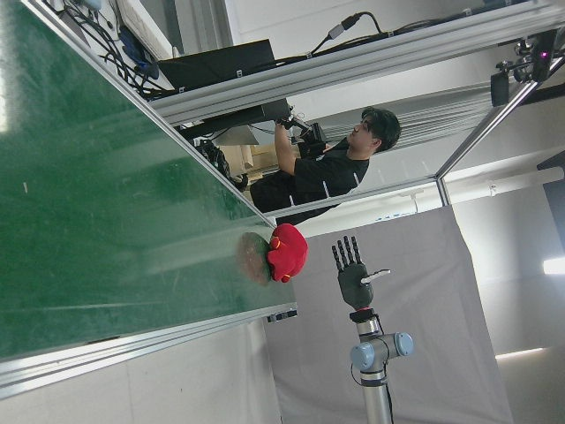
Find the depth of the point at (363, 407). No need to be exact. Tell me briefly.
Estimated at 1.75 meters.
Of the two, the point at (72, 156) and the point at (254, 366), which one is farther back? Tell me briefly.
the point at (254, 366)
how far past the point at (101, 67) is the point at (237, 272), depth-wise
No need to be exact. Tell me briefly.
Just about 0.37 meters.
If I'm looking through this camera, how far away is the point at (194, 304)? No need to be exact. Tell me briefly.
0.51 meters from the camera.
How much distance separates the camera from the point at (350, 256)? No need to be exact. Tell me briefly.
1.52 meters.
